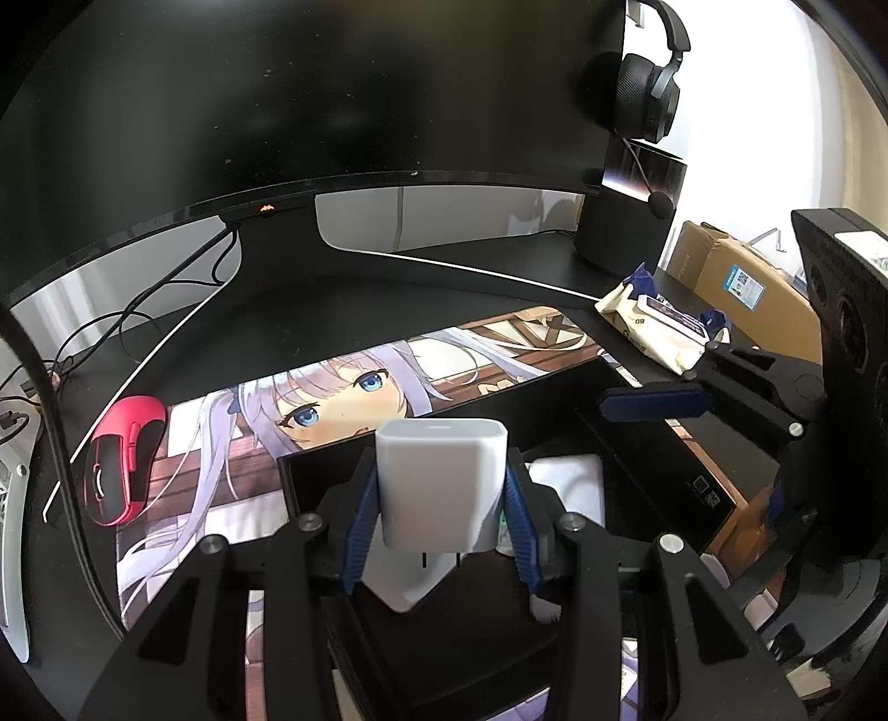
Operator: Check whether the width of the white charger block near (442, 469) is under 1 inch.
Robot: no
Operator: What's the depth to the white charger block near (442, 469)?
Robot: around 4 inches
